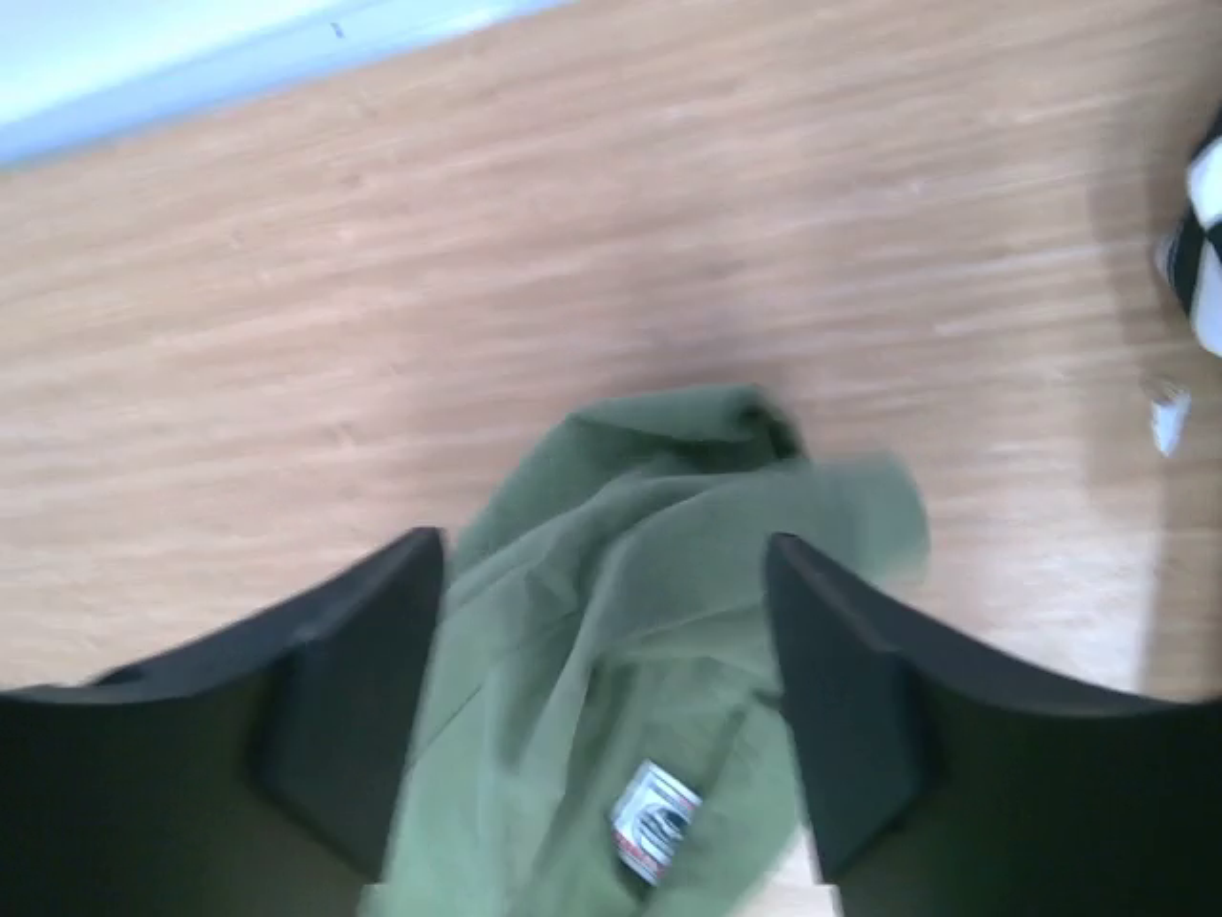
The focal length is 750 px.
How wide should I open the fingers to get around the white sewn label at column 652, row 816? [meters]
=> I'd estimate 0.026 meters.
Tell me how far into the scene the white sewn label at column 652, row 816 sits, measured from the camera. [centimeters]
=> Looks like 28.3 centimeters.
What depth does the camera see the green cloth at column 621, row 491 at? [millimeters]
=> It's 261 millimeters away.
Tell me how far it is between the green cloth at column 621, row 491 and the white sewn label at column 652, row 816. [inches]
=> I get 5.0 inches.
